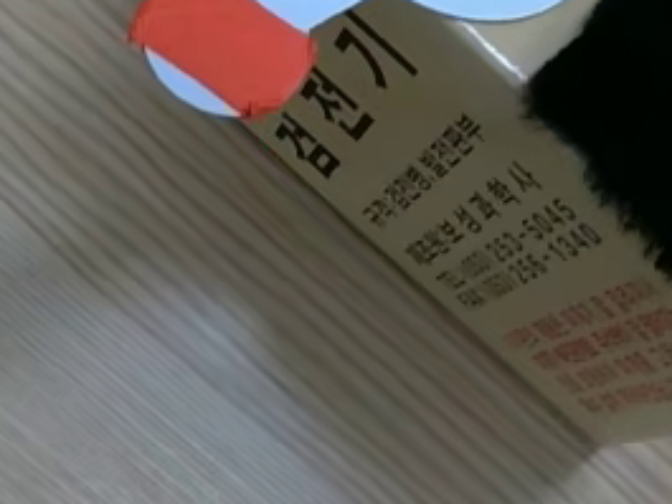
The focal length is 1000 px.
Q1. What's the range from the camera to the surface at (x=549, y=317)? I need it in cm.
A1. Somewhere near 25.1 cm.

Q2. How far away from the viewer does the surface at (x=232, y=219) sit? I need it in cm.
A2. Looks like 28.2 cm.

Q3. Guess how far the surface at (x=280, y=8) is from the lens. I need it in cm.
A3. Roughly 18.5 cm from the viewpoint.

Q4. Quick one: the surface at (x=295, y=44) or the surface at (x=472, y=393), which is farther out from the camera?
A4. The surface at (x=472, y=393) is the more distant one.

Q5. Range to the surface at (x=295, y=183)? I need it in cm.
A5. The surface at (x=295, y=183) sits about 29.0 cm away.

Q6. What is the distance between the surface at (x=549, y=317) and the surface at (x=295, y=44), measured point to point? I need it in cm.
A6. Approximately 10.7 cm.

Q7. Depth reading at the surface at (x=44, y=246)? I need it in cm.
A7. About 26.5 cm from the camera.

